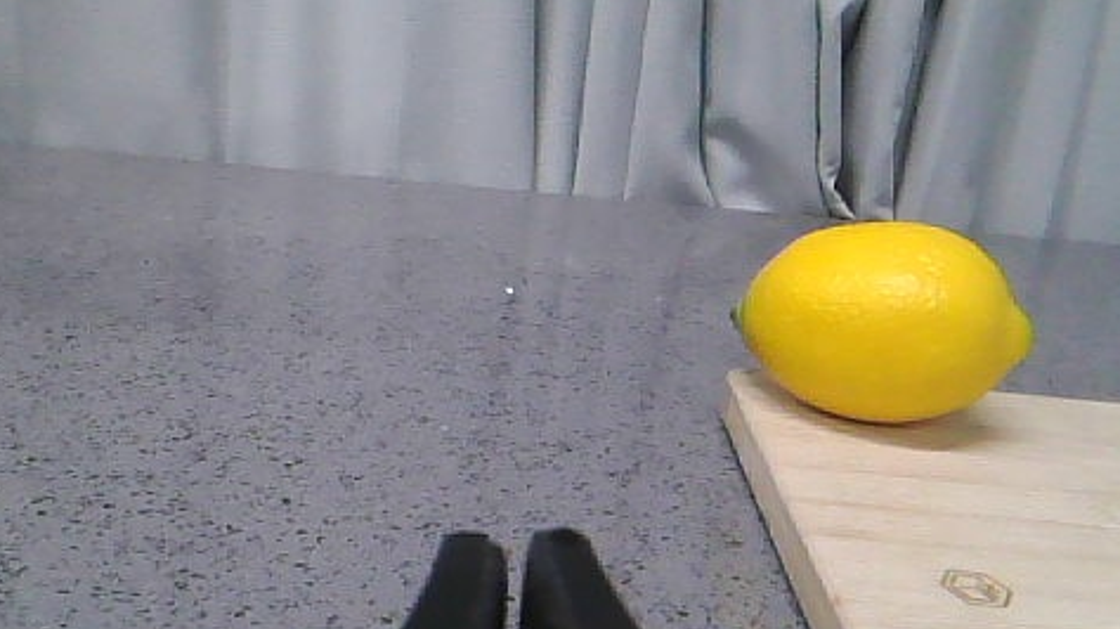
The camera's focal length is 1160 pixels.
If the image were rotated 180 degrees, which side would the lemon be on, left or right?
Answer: left
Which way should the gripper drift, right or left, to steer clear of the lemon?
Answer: left
